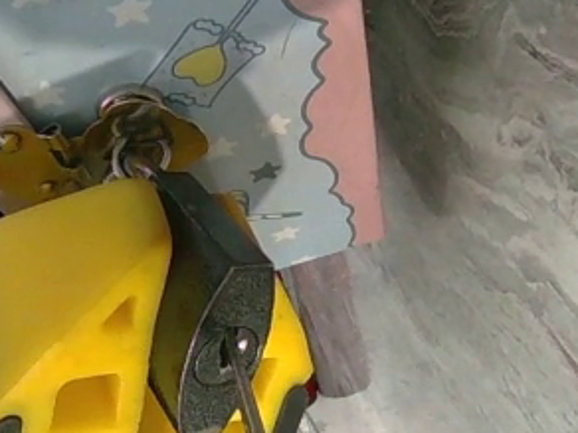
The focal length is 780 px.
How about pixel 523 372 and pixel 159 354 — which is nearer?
pixel 159 354

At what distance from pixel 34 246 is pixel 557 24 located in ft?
0.275

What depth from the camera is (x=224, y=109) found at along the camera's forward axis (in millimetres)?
138

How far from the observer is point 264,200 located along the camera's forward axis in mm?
164

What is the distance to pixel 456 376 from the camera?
212 mm

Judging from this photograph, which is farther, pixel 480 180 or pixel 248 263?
pixel 480 180

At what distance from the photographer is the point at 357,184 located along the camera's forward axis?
0.169m

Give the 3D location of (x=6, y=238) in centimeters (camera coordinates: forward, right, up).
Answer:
(11.9, -4.4, -0.3)

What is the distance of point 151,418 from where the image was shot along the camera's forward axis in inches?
5.00

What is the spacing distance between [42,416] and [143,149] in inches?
1.87

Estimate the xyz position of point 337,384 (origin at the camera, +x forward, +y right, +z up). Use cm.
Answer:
(44.9, 2.8, -9.7)

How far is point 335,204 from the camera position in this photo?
172 millimetres

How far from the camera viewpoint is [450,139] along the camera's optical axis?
165 mm

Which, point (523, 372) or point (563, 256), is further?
point (523, 372)

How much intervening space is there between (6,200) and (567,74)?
0.099 meters

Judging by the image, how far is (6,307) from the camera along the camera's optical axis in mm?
113

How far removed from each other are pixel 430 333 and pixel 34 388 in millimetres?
139
